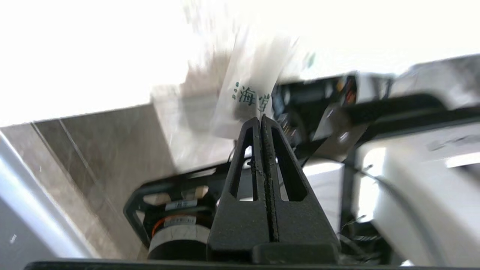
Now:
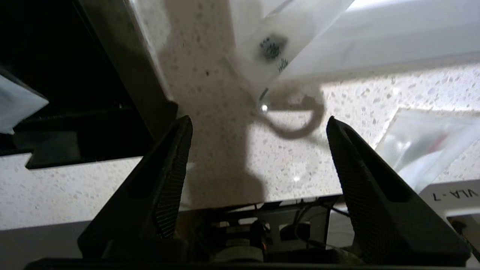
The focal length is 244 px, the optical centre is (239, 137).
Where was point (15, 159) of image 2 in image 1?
out of view
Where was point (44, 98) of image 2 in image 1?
out of view
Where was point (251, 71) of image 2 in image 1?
out of view
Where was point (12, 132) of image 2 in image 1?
out of view
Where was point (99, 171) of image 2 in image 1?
out of view
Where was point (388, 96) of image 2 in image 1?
out of view
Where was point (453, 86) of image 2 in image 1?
out of view
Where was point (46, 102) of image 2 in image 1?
out of view
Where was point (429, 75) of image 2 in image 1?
out of view
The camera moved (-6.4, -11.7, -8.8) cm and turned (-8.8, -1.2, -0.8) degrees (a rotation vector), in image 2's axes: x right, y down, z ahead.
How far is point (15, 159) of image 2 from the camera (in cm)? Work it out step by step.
In image 1: out of view, so can't triangulate
Estimated depth ≈ 19.5 cm
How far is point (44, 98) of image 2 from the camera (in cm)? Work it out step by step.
In image 1: out of view, so can't triangulate
Estimated depth ≈ 15.3 cm
